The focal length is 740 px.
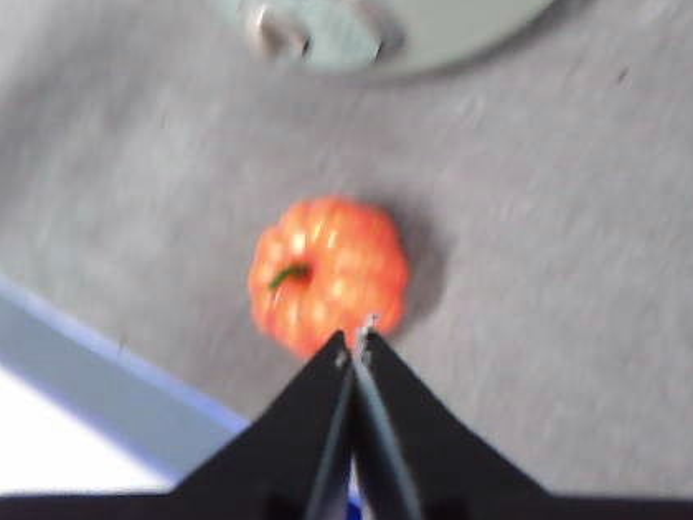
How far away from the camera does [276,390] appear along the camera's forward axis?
1.365 ft

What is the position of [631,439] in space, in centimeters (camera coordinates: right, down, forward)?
(12.5, 7.9, 33.3)

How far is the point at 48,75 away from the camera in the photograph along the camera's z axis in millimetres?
581

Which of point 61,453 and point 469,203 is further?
point 61,453

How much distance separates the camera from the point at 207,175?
1.584 ft

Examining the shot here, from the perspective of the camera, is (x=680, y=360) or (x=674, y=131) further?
(x=674, y=131)

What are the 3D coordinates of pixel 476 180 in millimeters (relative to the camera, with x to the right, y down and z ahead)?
(70, -43, 401)

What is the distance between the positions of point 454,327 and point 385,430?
292 mm

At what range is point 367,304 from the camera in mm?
361

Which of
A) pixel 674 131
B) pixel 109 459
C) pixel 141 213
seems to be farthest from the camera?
pixel 141 213

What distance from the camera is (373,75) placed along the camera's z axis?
40.8 cm

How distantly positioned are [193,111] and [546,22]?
0.787 ft

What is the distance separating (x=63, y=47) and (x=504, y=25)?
373 millimetres

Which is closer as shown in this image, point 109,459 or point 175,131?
point 109,459

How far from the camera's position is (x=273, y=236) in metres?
0.390

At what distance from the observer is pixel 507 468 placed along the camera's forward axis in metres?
0.087

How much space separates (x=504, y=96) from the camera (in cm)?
40.9

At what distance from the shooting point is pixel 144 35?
21.72 inches

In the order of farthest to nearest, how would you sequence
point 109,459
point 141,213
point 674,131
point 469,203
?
point 141,213, point 109,459, point 469,203, point 674,131

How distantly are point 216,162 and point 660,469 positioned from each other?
0.310m

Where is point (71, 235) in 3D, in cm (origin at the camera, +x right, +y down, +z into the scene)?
(-18.9, -1.7, 51.4)

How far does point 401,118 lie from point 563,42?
0.326 ft

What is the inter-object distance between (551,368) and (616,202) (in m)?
0.088
